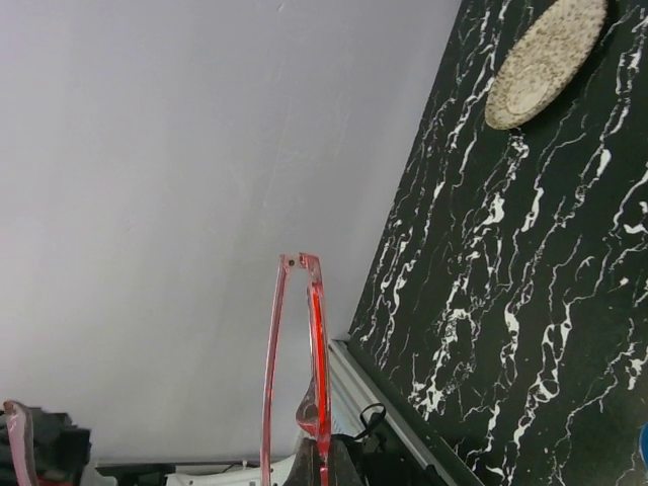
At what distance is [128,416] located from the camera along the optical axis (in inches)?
1.21

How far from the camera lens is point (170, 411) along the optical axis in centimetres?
3.1

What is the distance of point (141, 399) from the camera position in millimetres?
32

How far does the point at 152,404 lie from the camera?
32 millimetres

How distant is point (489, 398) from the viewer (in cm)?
3.2

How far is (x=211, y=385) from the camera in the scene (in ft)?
0.11

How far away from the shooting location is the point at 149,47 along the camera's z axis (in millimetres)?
412

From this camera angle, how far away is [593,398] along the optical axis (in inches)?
1.26

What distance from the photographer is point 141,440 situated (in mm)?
30
